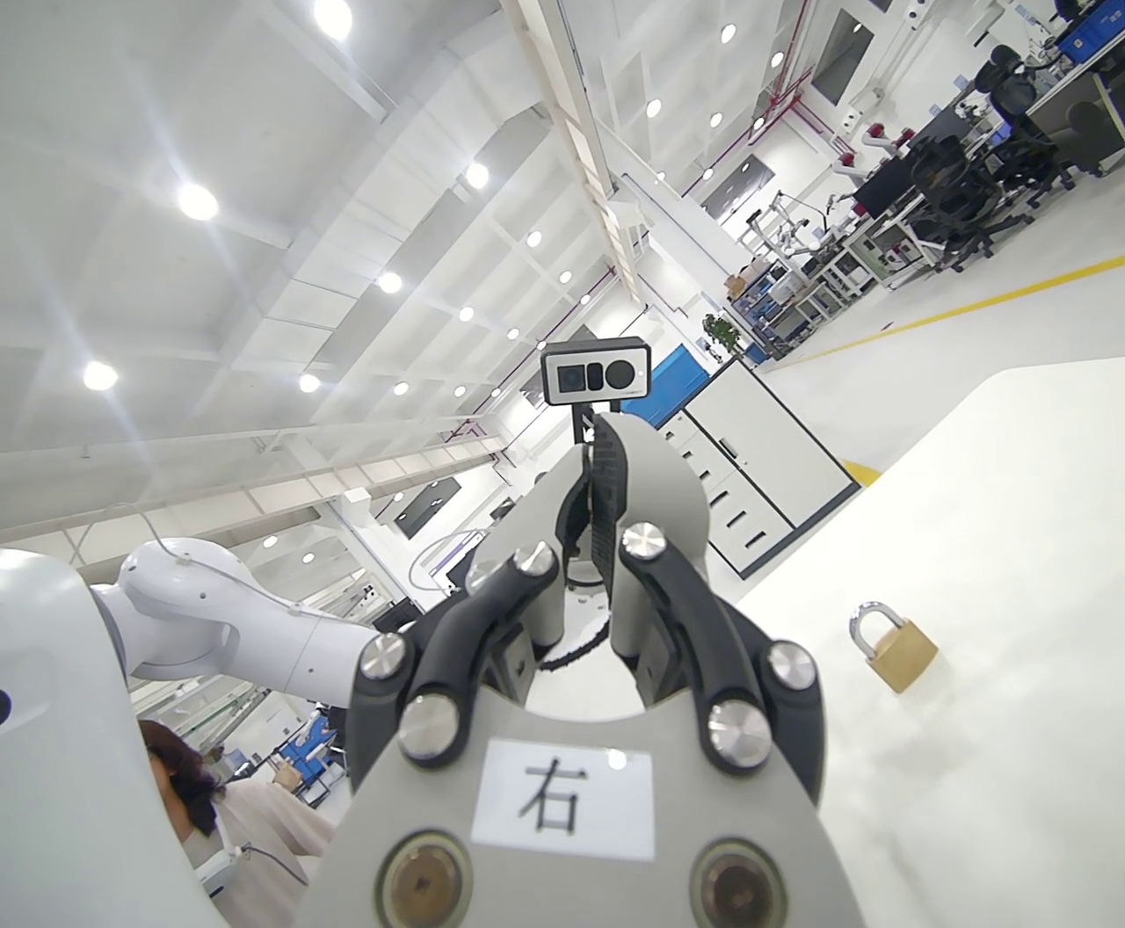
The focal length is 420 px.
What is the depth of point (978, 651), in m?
0.263
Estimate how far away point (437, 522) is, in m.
6.859
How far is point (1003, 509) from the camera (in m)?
0.336
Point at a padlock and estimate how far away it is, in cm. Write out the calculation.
Pixel: (903, 652)
Edges: (867, 663), (910, 620)
Size in the image = √((910 − 867)² + (663 − 620)²) = 61 px
Real size ≈ 4.3 cm
Distance = focal length × real size ÷ size in the image = 420 × 4.3 ÷ 61 = 29.6 cm
